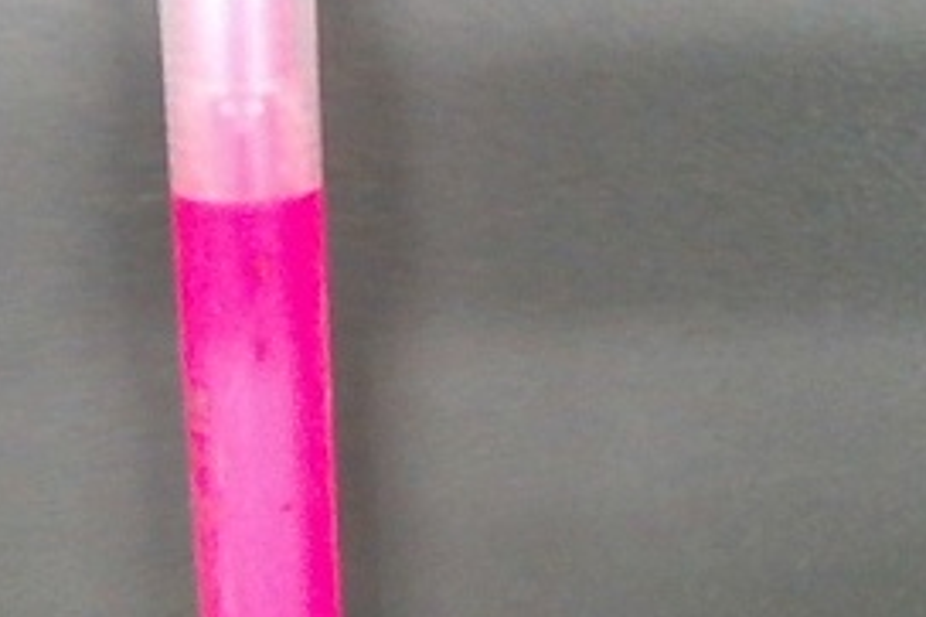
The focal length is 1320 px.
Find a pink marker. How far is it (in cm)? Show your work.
Location: (246, 495)
Edges: (187, 414), (336, 407)
Size in pixels = sqrt((336 - 187)**2 + (414 - 407)**2) = 149 px
Actual size ~ 1.5 cm
Distance = focal length * actual size / size in pixels = 1320 * 1.5 / 149 = 13.3 cm
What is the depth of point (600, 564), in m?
0.15
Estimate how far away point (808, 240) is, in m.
0.14
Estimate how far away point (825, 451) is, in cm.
15.0
